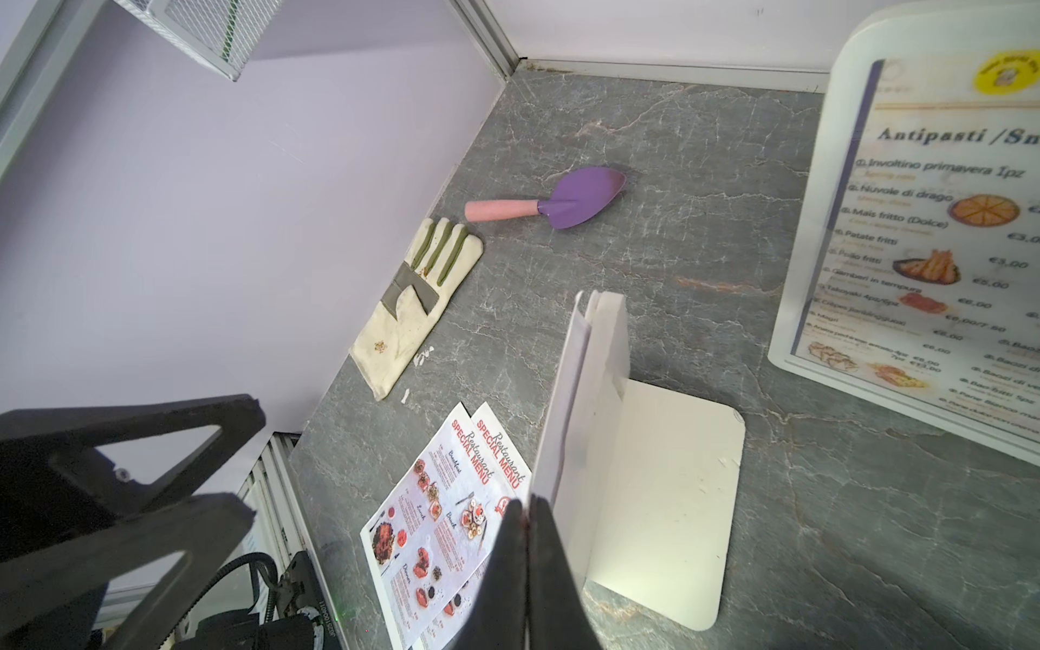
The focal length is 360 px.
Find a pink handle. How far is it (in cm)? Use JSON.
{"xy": [482, 210], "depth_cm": 47.7}
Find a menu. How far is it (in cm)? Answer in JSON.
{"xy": [922, 303], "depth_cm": 17.3}
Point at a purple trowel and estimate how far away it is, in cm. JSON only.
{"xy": [583, 193], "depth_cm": 42.2}
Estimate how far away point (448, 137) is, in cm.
60.8
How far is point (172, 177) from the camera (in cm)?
41.6
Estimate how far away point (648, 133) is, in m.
0.407
